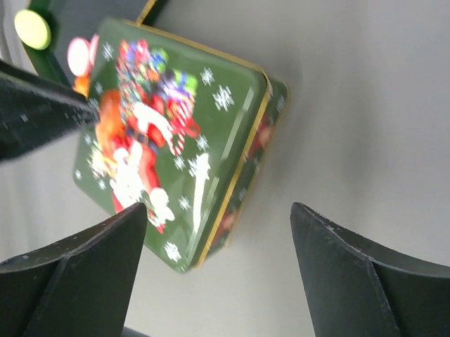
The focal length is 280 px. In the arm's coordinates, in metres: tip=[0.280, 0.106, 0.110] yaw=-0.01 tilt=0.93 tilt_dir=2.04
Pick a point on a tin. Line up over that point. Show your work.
Tin: pixel (176, 147)
Going straight down, the gripper lands at: (281, 187)
Error right in the picture ≈ -0.058 m
Error up in the picture ≈ 0.032 m
Picture right, in the arm's axes = (cos(yaw), sin(yaw)) = (cos(-0.01), sin(-0.01)) = (1.000, -0.010)
Picture up, in the arm's axes = (-sin(yaw), cos(yaw)) = (0.010, 1.000)
Move = error right × picture right + error up × picture up = -0.058 × (1.000, -0.010) + 0.032 × (0.010, 1.000) = (-0.058, 0.033) m
Goal = tip + move = (0.280, 0.106) + (-0.058, 0.033) = (0.222, 0.139) m
Distance to move = √((-0.058)² + 0.033²) = 0.067 m
Lined up already (within 0.02 m)? 0.067 ≥ 0.02, so no
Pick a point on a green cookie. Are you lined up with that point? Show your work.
Green cookie: pixel (32, 27)
Going straight down, the gripper lands at: (281, 187)
Error right in the picture ≈ -0.338 m
Error up in the picture ≈ 0.194 m
Picture right, in the arm's axes = (cos(yaw), sin(yaw)) = (cos(-0.01), sin(-0.01)) = (1.000, -0.010)
Picture up, in the arm's axes = (-sin(yaw), cos(yaw)) = (0.010, 1.000)
Move = error right × picture right + error up × picture up = -0.338 × (1.000, -0.010) + 0.194 × (0.010, 1.000) = (-0.336, 0.197) m
Goal = tip + move = (0.280, 0.106) + (-0.336, 0.197) = (-0.056, 0.303) m
Distance to move = √((-0.336)² + 0.197²) = 0.389 m
Lined up (within 0.02 m)? 0.389 ≥ 0.02, so no
